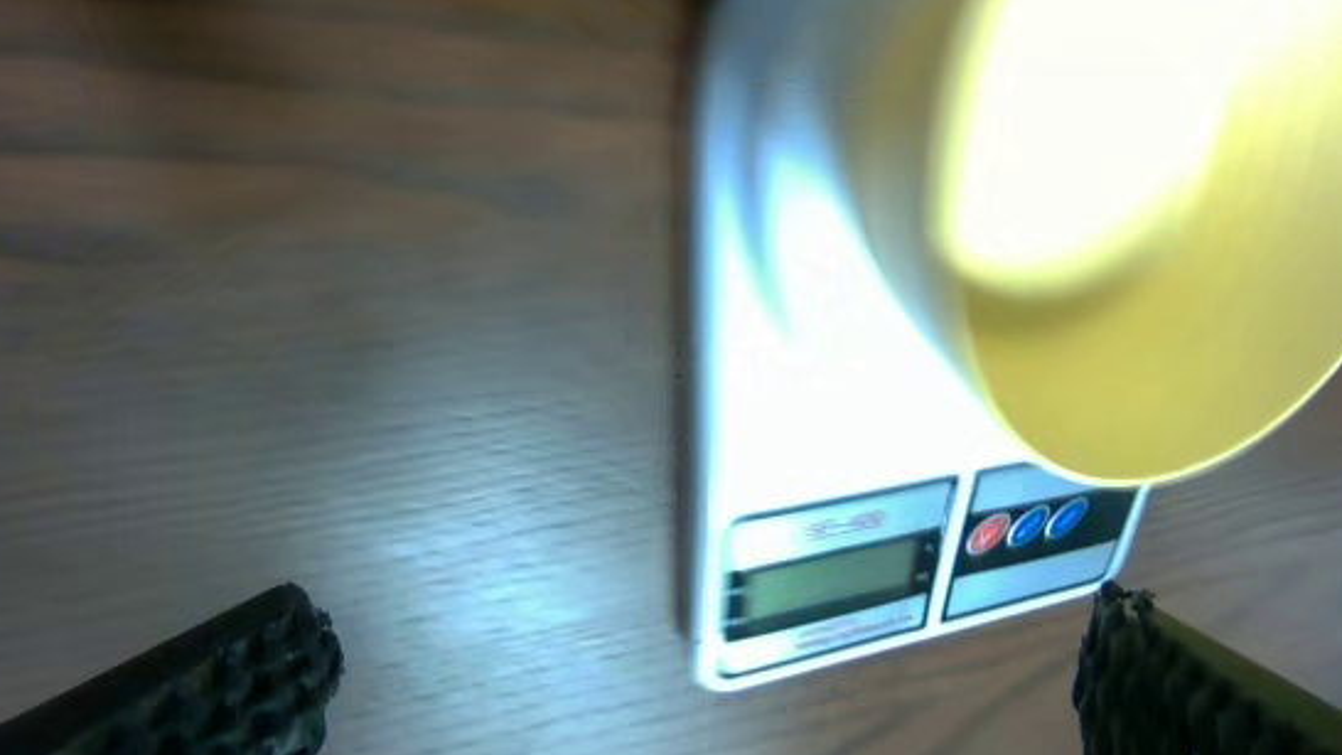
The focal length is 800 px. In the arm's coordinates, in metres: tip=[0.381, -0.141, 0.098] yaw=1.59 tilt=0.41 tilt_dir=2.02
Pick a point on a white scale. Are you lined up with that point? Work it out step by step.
White scale: at (886, 534)
Going straight down, the gripper lands at: (547, 383)
Offset right in the image: about 0.085 m
Offset up in the image: about -0.048 m
Image right, in the arm's axes = (cos(yaw), sin(yaw)) = (cos(1.59), sin(1.59)) = (-0.019, 1.000)
Image up, in the arm's axes = (-sin(yaw), cos(yaw)) = (-1.000, -0.019)
Move = offset right * image right + offset up * image up = 0.085 * (-0.019, 1.000) + (-0.048) * (-1.000, -0.019) = (0.046, 0.086) m
New position = tip + move = (0.381, -0.141) + (0.046, 0.086) = (0.427, -0.055) m
Length of the move = sqrt(0.046^2 + 0.086^2) = 0.098 m
Lined up (within 0.02 m)? 0.098 >= 0.02, so no
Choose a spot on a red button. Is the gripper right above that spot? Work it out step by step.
Red button: at (989, 532)
Going straight down, the gripper lands at: (547, 383)
Offset right in the image: about 0.122 m
Offset up in the image: about -0.054 m
Image right, in the arm's axes = (cos(yaw), sin(yaw)) = (cos(1.59), sin(1.59)) = (-0.019, 1.000)
Image up, in the arm's axes = (-sin(yaw), cos(yaw)) = (-1.000, -0.019)
Move = offset right * image right + offset up * image up = 0.122 * (-0.019, 1.000) + (-0.054) * (-1.000, -0.019) = (0.052, 0.123) m
New position = tip + move = (0.381, -0.141) + (0.052, 0.123) = (0.433, -0.018) m
Length of the move = sqrt(0.052^2 + 0.123^2) = 0.134 m
Lined up (within 0.02 m)? 0.134 >= 0.02, so no
